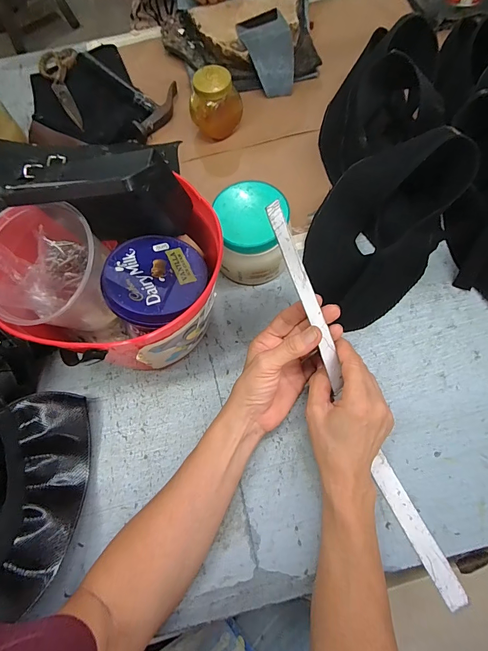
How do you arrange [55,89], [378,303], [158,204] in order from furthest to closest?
[55,89] > [378,303] > [158,204]

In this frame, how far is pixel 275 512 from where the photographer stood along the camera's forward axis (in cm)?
36.9

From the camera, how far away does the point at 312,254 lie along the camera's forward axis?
46.7cm

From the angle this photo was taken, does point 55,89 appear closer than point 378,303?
No

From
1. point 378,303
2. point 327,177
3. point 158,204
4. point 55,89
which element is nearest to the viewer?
point 158,204

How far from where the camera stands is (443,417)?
394 millimetres

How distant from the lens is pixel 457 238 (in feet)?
1.501

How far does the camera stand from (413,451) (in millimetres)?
383

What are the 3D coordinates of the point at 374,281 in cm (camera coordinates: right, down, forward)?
(16.6, -5.5, 43.3)

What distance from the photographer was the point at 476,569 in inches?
19.96

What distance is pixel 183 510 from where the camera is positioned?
0.326m

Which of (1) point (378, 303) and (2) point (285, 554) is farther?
(1) point (378, 303)

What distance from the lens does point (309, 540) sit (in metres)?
0.357

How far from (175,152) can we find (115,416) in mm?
412

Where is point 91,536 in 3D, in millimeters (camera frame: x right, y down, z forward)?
(-164, 227, 368)

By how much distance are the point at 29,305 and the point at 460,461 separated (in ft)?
1.574

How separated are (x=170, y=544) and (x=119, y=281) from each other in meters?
0.245

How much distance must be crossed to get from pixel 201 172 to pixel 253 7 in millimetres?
320

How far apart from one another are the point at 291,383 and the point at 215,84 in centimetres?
43.2

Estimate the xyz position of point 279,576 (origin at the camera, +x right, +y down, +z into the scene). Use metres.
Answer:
(0.037, 0.256, 0.348)

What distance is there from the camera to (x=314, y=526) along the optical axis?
361mm

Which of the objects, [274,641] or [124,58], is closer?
[274,641]

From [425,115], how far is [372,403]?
1.242 ft
